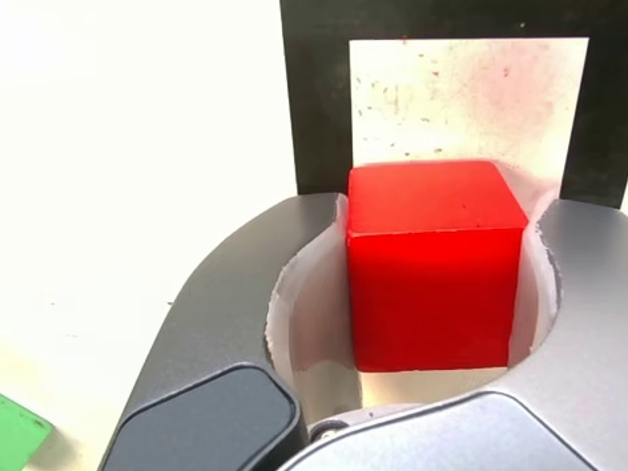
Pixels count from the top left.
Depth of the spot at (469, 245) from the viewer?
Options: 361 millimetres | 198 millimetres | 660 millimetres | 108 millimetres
108 millimetres
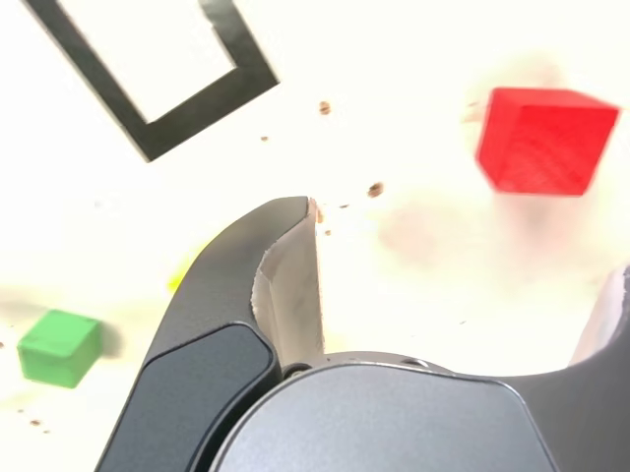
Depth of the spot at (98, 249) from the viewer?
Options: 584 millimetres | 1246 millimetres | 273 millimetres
273 millimetres
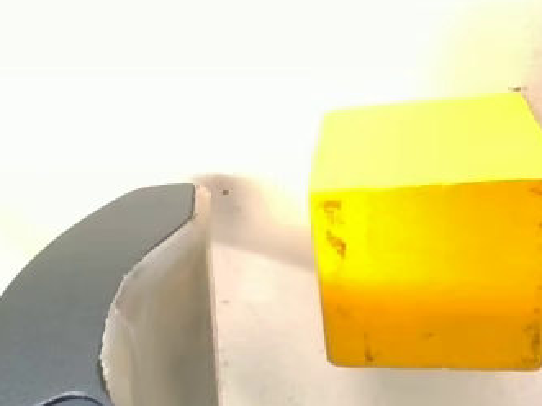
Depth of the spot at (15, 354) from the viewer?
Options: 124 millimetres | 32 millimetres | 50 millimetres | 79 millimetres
79 millimetres
